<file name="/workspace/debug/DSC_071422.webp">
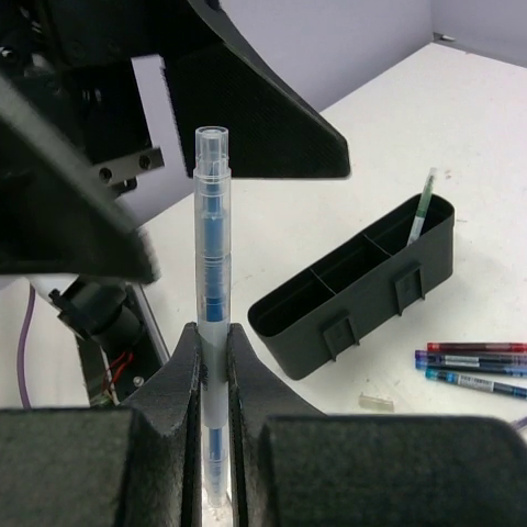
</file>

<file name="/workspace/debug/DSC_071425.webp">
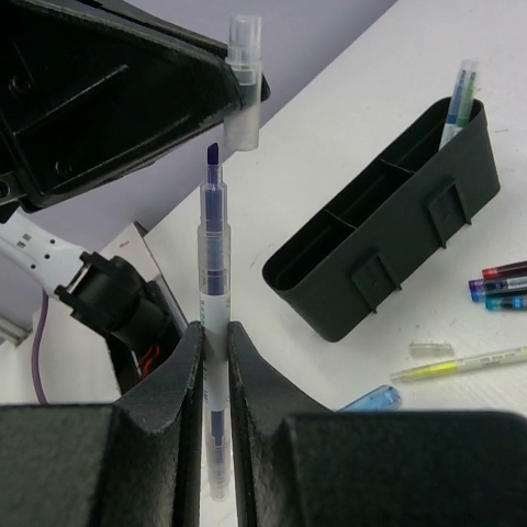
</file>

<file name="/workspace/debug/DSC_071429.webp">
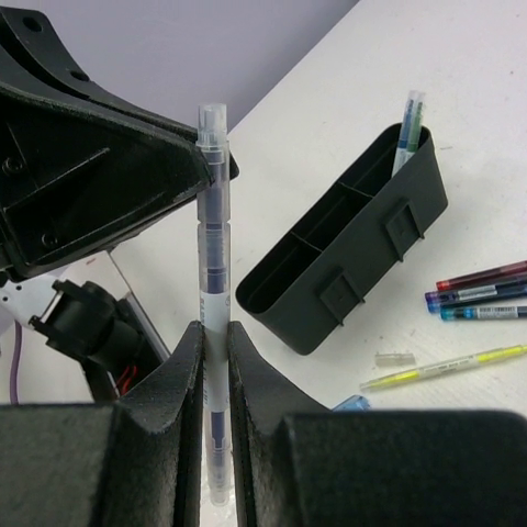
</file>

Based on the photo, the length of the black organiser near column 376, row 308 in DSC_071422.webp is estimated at 23.1cm.
